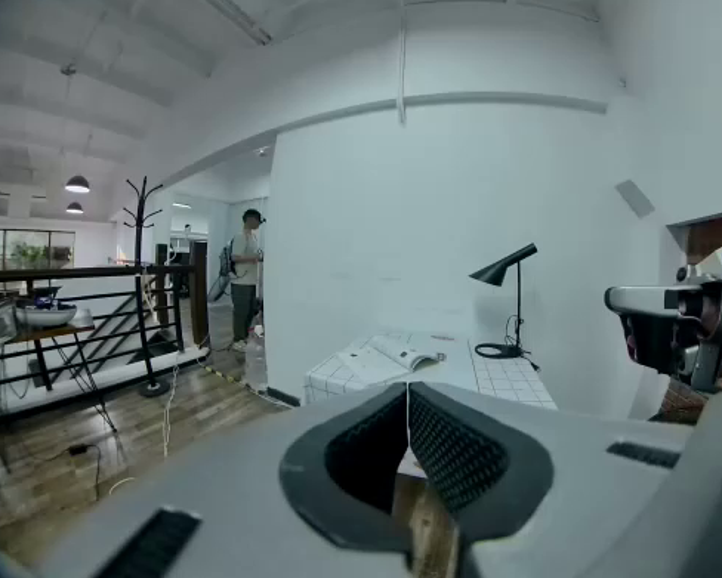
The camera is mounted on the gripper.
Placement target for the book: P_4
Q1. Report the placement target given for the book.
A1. The placement target for the book is P_4.

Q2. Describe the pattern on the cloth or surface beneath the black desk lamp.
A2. White with a dark grid of lines

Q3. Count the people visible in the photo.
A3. One

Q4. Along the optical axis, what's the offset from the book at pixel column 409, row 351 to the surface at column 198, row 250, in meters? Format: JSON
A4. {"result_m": 1.486}

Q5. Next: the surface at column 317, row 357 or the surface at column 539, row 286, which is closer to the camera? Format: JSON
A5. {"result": "surface at column 539, row 286"}

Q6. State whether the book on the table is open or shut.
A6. Open

